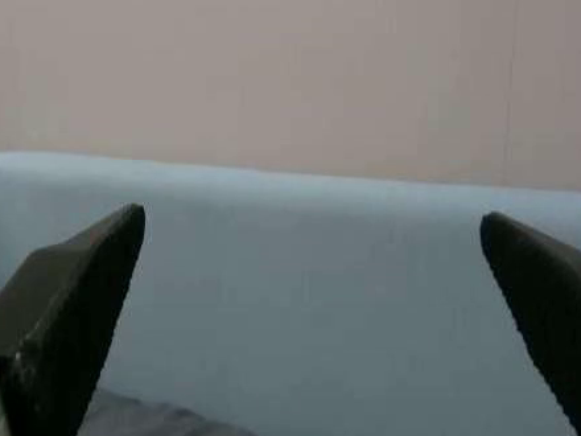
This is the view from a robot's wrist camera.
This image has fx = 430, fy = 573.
[request] Depth-wise, the point at (458,122) or the point at (159,394): which comes first?
A. the point at (458,122) B. the point at (159,394)
[reply] A. the point at (458,122)
[request] Which sits in front relative to the camera, the point at (501,420) or the point at (127,192)?
A. the point at (501,420) B. the point at (127,192)
[reply] A. the point at (501,420)
[request] How distant is the backrest at (320,303) from the point at (461,366)?
A. 18 inches B. 34 inches C. 9 inches
[reply] C. 9 inches
[request] Quick check: how far is the point at (127,192) from the point at (373,243)?
A. 19 inches B. 10 inches
[reply] A. 19 inches
[request] Which sits closer to the camera, the point at (57,83) or the point at (461,366), in this frame?
A. the point at (461,366) B. the point at (57,83)
[reply] A. the point at (461,366)
[request] Guess how far the backrest at (320,303) is from the lens.
A. 10 inches B. 17 inches C. 6 inches D. 29 inches
[reply] D. 29 inches
[request] Estimate the camera's range to the point at (373,243).
A. 14 inches B. 28 inches
[reply] B. 28 inches
[request] If you stretched a string from the point at (57,83) straight to the point at (159,394), how long would it be?
A. 13 inches B. 24 inches C. 44 inches
[reply] B. 24 inches
